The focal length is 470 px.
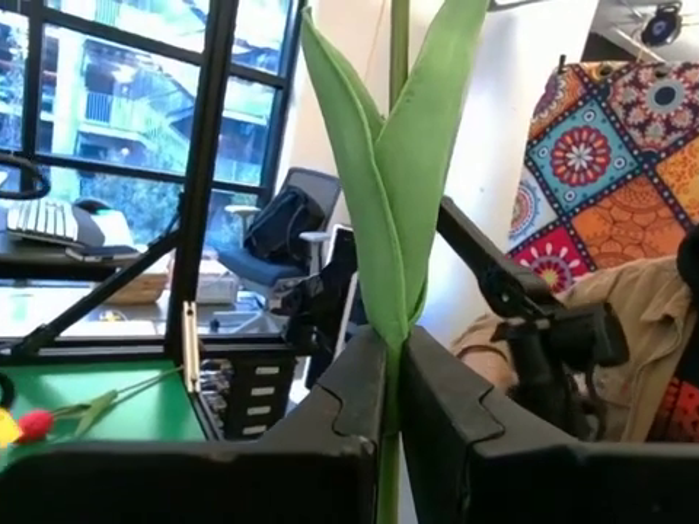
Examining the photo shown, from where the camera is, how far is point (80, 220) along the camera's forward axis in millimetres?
1271

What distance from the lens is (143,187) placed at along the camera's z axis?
336.3cm

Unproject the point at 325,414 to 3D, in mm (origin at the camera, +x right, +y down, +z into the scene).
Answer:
(-3, 21, 64)

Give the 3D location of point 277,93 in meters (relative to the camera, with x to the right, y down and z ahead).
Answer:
(-0.566, -1.317, 3.704)

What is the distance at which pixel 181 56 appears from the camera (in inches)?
127.55

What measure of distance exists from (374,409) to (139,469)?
0.04 metres

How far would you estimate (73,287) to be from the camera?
1.04 meters

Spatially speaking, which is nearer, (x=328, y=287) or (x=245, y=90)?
(x=328, y=287)

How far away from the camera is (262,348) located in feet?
2.99

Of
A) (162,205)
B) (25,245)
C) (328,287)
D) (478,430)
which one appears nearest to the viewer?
(478,430)

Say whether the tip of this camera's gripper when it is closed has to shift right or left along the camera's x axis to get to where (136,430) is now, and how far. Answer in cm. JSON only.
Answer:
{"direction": "left", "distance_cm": 29.3}

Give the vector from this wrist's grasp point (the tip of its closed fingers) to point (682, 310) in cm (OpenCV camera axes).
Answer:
(39.6, 3.9, 46.2)

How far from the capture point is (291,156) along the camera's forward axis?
3.58m

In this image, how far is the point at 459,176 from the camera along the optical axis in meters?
3.50

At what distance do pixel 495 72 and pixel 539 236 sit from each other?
187.8cm

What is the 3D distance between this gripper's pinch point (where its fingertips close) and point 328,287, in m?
0.82

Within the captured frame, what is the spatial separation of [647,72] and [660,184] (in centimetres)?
41.2

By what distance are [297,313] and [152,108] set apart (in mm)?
2865

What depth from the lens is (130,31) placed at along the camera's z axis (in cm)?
306.6

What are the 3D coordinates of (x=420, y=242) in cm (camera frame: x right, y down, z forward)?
(1.5, -0.4, 10.3)

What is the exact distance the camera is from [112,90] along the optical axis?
122.62 inches

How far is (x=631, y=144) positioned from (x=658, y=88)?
0.675 ft

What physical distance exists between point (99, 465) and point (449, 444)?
1.82 inches

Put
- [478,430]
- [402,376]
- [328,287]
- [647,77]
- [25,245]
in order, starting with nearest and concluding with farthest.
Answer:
[478,430], [402,376], [328,287], [25,245], [647,77]

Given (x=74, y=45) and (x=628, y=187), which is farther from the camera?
(x=74, y=45)

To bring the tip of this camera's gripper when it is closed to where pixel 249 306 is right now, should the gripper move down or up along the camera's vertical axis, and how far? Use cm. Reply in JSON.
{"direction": "down", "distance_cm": 30.3}

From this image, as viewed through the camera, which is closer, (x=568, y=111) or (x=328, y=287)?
(x=328, y=287)
